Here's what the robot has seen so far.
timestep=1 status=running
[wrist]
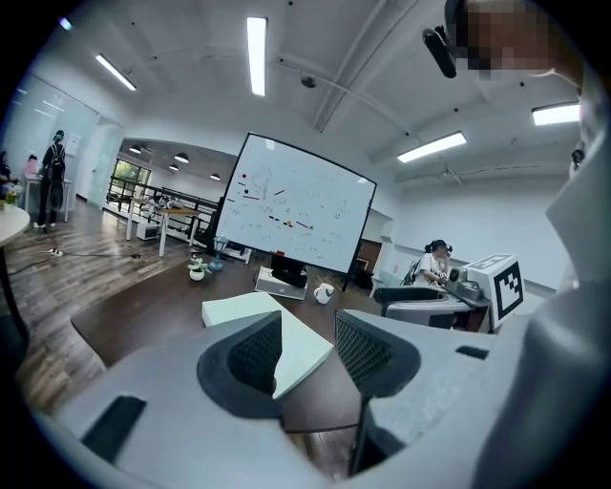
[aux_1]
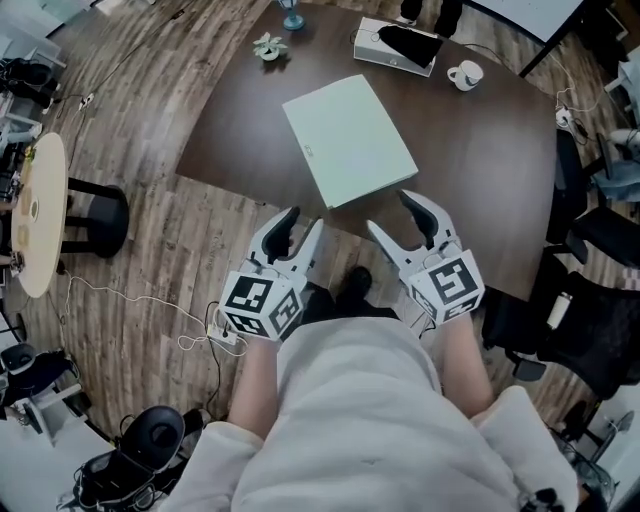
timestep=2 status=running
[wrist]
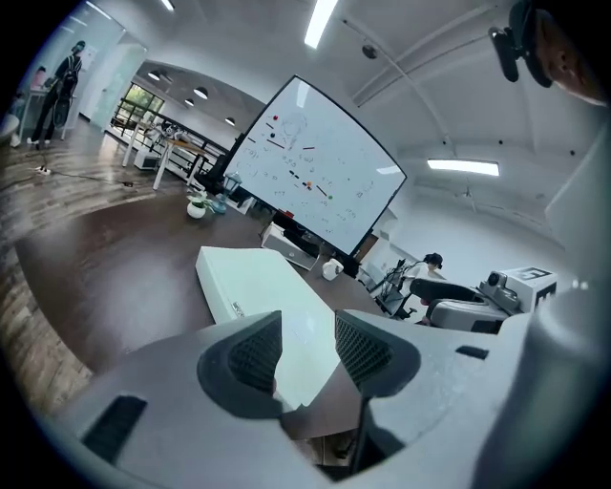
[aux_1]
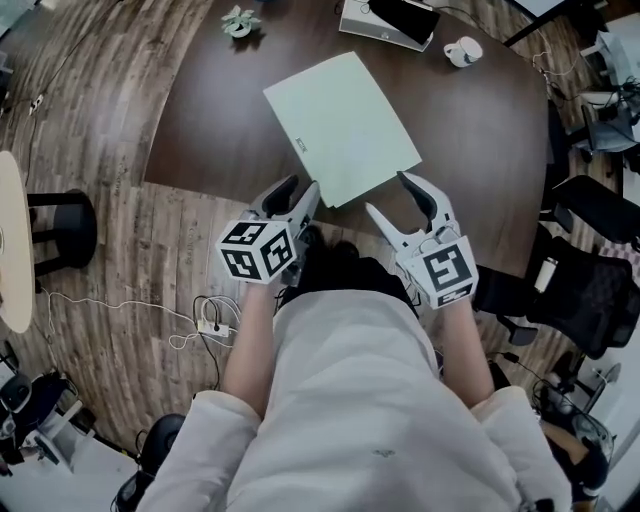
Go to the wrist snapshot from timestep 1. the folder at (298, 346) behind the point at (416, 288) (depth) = 12.5 cm
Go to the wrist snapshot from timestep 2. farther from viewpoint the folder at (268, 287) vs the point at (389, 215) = The point at (389, 215)
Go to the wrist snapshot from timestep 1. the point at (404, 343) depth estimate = 4.6 cm
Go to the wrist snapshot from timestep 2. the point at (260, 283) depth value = 27.5 cm
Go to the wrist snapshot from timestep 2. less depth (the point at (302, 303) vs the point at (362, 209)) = The point at (302, 303)
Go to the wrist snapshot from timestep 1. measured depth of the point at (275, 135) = 276.9 cm
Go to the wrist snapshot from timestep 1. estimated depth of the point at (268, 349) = 8.9 cm
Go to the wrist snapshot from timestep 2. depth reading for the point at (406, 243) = 325.7 cm
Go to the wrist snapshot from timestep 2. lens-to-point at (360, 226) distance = 113.9 cm
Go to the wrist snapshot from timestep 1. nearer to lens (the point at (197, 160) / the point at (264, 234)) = The point at (264, 234)
